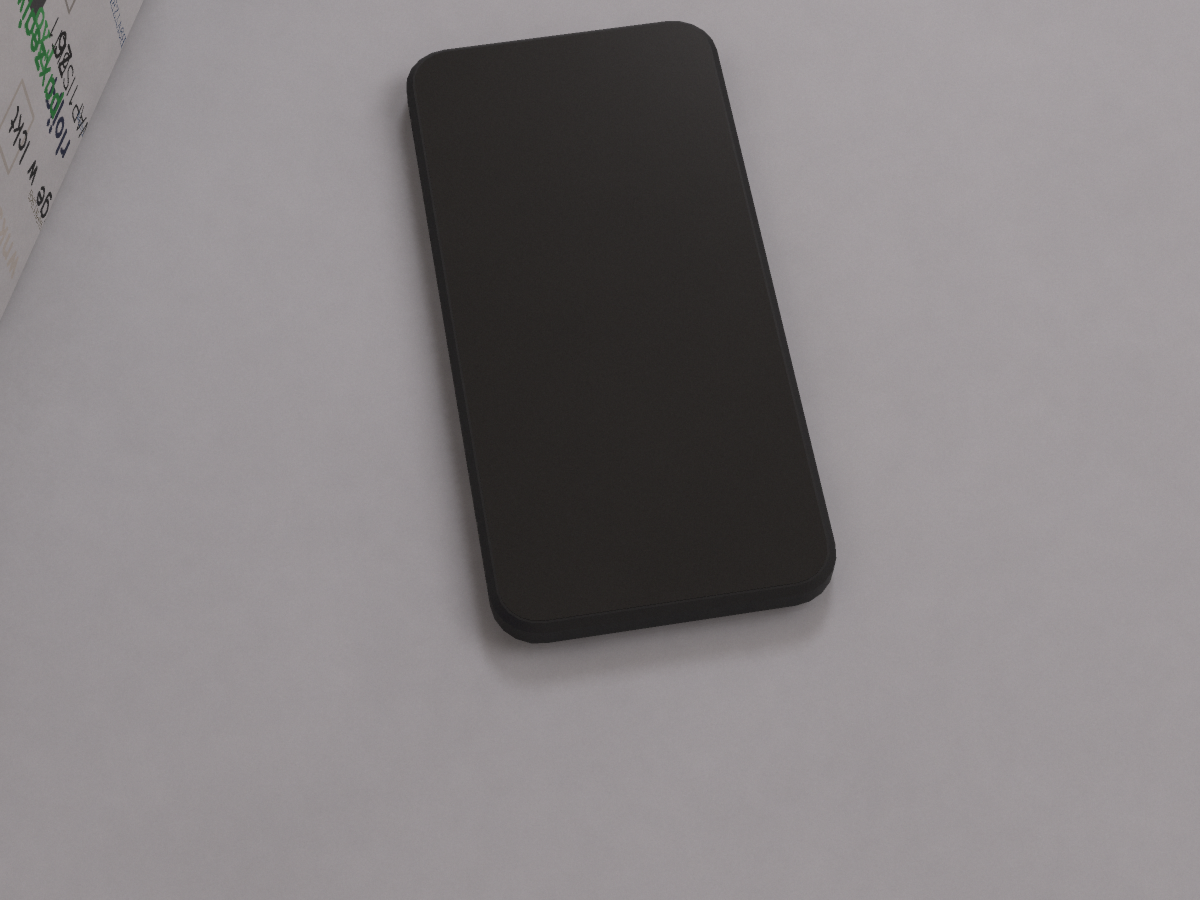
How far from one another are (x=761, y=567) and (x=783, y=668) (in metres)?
0.021

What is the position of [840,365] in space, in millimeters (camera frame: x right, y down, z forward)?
(52, -18, 548)

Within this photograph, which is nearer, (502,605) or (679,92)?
(502,605)

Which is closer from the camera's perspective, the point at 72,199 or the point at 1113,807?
the point at 1113,807

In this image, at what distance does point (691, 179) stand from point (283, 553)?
12.4 cm

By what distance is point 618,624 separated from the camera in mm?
511

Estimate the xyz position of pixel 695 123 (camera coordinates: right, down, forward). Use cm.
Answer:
(2.2, -7.4, 56.8)

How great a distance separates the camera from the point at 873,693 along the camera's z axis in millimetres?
511

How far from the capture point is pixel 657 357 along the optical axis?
0.538m

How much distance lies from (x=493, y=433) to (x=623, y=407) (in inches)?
1.10

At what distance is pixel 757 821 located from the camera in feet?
1.631

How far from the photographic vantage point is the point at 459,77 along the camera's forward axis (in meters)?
0.574

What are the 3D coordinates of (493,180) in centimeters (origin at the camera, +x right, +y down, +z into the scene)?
(-2.4, -6.0, 56.0)

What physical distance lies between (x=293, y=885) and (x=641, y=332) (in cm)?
13.9

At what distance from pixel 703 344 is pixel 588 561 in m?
0.057

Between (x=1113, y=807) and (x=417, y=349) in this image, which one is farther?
(x=417, y=349)

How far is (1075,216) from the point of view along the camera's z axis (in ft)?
1.860

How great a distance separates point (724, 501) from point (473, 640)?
59 mm

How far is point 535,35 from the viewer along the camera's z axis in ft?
1.936

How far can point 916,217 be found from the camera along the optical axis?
22.30 inches

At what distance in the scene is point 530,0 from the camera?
1.952ft
